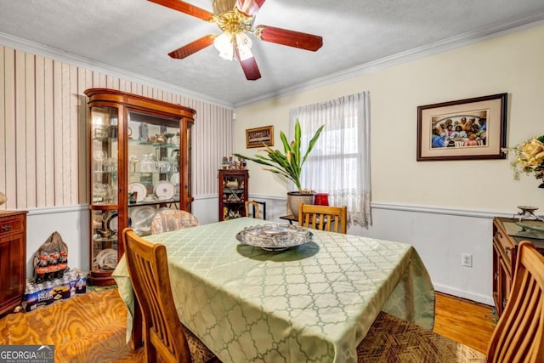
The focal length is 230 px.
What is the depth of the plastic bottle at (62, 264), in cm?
226.0
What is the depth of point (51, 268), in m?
2.209
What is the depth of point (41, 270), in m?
2.162
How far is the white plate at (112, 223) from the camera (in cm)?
254.7
